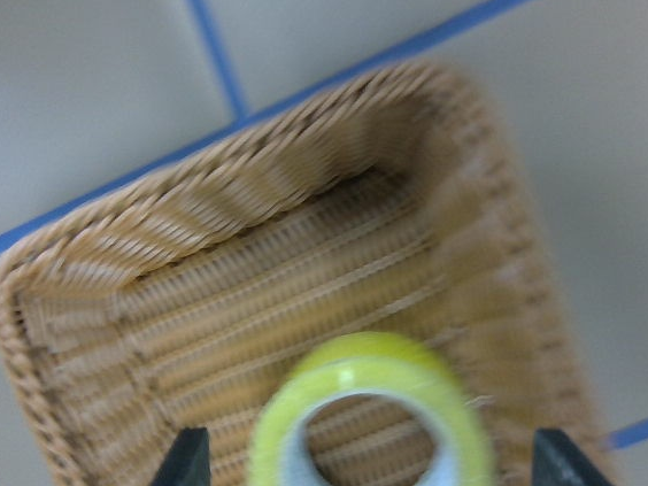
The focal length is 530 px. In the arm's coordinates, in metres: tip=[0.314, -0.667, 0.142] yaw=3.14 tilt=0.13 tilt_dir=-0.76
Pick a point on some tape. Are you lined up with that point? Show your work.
Tape: pixel (377, 363)
Where the gripper would land: (372, 371)
Offset right in the image ≈ 0.002 m
Offset up in the image ≈ 0.004 m
Image right, in the arm's axes = (cos(yaw), sin(yaw)) = (cos(3.14), sin(3.14)) = (-1.000, 0.002)
Image up, in the arm's axes = (-sin(yaw), cos(yaw)) = (-0.002, -1.000)
Move = offset right × image right + offset up × image up = 0.002 × (-1.000, 0.002) + 0.004 × (-0.002, -1.000) = (-0.002, -0.004) m
New position = tip + move = (0.314, -0.667) + (-0.002, -0.004) = (0.312, -0.671) m
Distance to move = √((-0.002)² + (-0.004)²) = 0.004 m
Lined up (within 0.02 m)? 0.004 < 0.02, so yes
